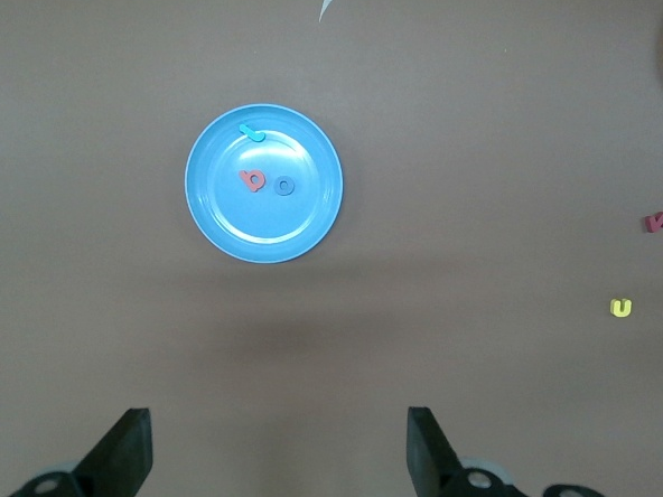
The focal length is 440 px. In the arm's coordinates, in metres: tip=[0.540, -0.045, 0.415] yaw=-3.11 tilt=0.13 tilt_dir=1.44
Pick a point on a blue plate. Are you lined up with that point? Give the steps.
Blue plate: at (263, 171)
Going straight down, the gripper lands at: (306, 233)
Error right in the picture ≈ -0.053 m
Error up in the picture ≈ 0.080 m
Picture right, in the arm's axes = (cos(yaw), sin(yaw)) = (cos(-3.11), sin(-3.11)) = (-1.000, -0.032)
Picture up, in the arm's axes = (-sin(yaw), cos(yaw)) = (0.032, -1.000)
Move = error right × picture right + error up × picture up = -0.053 × (-1.000, -0.032) + 0.080 × (0.032, -1.000) = (0.056, -0.078) m
Goal = tip + move = (0.540, -0.045) + (0.056, -0.078) = (0.596, -0.123) m
Distance to move = √(0.056² + (-0.078)²) = 0.096 m
Lined up (within 0.02 m)? 0.096 ≥ 0.02, so no
